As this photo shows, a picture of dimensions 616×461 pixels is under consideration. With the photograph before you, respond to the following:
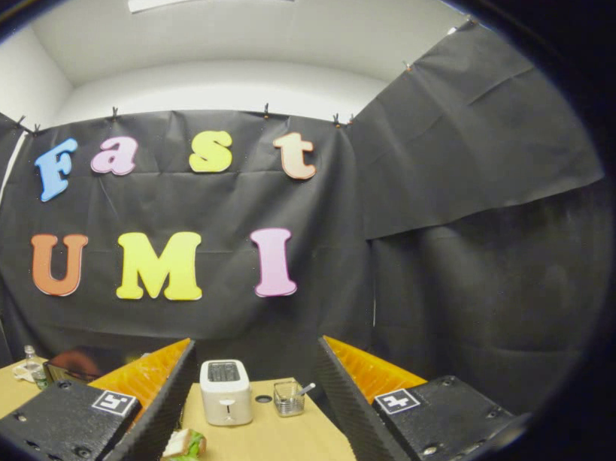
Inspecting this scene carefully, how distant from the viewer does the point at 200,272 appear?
0.839 m

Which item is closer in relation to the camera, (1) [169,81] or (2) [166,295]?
(2) [166,295]

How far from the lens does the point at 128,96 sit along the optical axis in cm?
87.8

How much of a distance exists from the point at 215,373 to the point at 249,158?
0.963 m

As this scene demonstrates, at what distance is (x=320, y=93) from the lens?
135.4cm

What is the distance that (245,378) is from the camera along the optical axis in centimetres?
49.4

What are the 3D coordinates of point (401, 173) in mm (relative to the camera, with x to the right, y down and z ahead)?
(374, -252, 876)

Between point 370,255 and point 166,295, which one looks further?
point 370,255

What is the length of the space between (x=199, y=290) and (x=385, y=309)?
746 mm

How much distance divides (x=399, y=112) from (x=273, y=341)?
117.3 cm

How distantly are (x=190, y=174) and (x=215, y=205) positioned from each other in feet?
0.643

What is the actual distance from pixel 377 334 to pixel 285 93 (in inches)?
60.43

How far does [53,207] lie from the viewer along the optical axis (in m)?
0.586

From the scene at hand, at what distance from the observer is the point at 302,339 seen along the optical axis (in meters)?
0.901

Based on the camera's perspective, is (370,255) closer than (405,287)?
No

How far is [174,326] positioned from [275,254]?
51.6 centimetres

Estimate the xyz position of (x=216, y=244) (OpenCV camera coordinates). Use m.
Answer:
(-0.349, 0.060, 0.888)

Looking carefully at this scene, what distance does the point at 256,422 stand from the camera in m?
0.449

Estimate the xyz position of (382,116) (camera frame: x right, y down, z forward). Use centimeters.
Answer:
(36.8, -57.4, 94.7)

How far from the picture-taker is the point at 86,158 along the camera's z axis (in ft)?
2.332

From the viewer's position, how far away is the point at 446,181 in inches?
26.74
